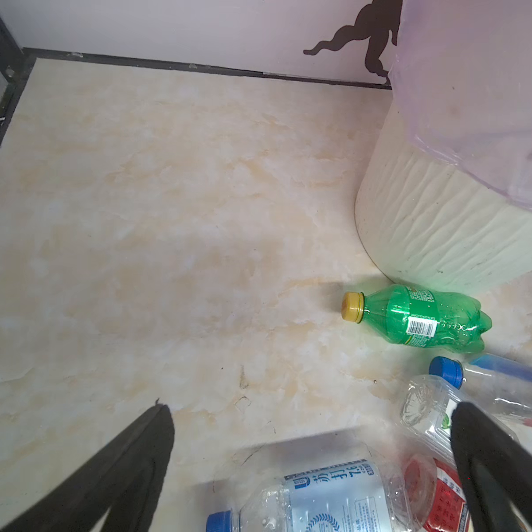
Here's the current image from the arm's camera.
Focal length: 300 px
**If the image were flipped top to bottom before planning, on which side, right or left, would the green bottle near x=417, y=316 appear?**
right

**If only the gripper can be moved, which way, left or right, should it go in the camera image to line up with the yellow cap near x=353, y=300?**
right

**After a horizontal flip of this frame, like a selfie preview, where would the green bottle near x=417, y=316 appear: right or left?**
left

